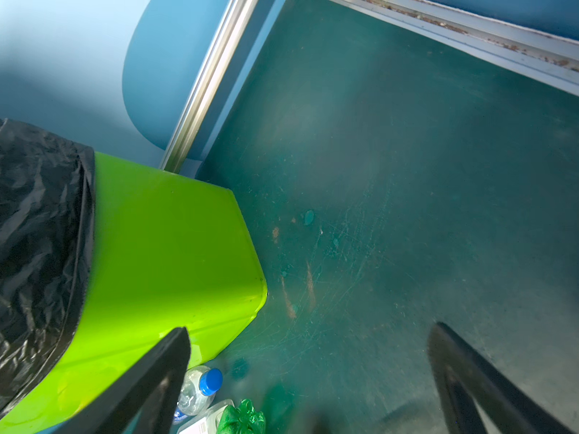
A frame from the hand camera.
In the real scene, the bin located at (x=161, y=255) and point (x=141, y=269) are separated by 28 millimeters, point to point.
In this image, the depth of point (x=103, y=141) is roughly 452 millimeters.
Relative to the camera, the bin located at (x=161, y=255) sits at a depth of 291 millimeters.
